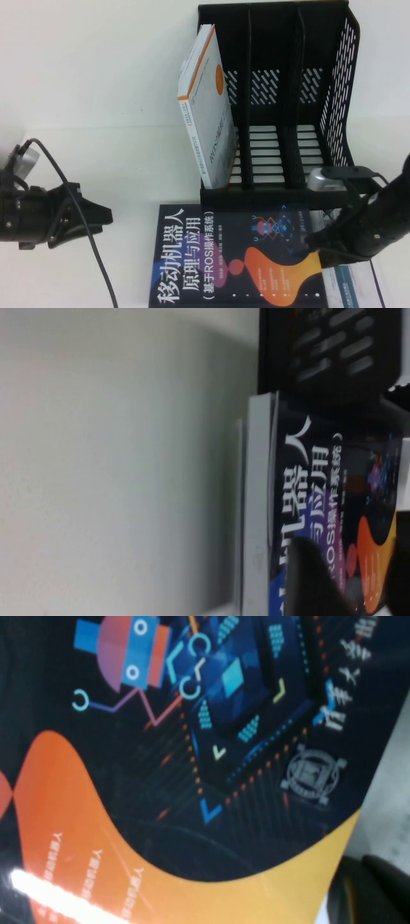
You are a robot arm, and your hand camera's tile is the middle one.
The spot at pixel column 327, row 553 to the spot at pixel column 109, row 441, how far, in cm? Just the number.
17.6

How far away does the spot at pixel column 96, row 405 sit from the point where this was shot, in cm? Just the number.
22.7

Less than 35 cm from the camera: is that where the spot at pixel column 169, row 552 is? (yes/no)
Yes

